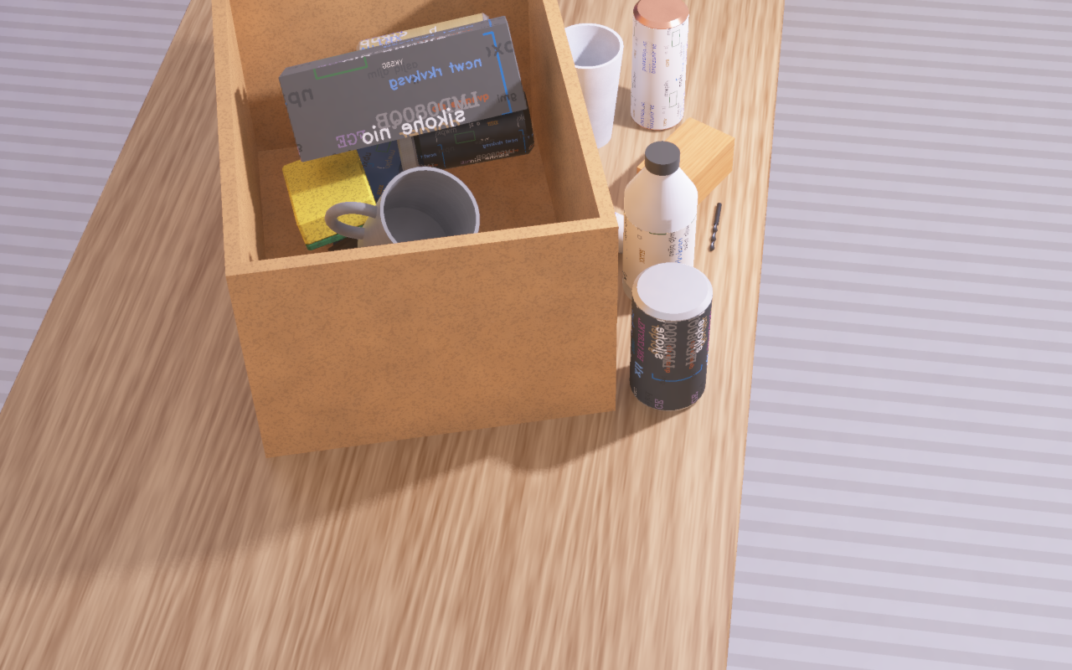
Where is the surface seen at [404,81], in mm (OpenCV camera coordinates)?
(-112, -216, 1476)

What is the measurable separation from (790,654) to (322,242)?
3.303ft

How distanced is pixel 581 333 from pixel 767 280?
130.1cm

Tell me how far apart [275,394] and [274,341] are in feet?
0.21

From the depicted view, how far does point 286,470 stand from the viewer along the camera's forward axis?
145.5cm

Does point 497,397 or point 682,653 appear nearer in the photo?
point 682,653

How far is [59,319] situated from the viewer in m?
1.58

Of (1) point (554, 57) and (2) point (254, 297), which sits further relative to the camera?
(1) point (554, 57)

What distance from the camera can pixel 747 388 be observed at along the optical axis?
4.935 ft

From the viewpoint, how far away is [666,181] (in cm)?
147.8

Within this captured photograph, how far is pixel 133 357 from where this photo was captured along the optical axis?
5.068 ft

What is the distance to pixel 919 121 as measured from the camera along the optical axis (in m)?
2.91

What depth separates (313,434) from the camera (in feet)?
4.76

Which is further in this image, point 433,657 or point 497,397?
point 497,397

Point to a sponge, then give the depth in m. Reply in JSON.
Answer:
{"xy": [325, 191], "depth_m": 1.519}

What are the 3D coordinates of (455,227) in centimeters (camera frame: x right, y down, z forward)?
(-6.8, -9.0, 145.3)

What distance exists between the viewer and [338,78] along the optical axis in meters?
1.47

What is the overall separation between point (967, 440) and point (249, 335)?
138.6cm
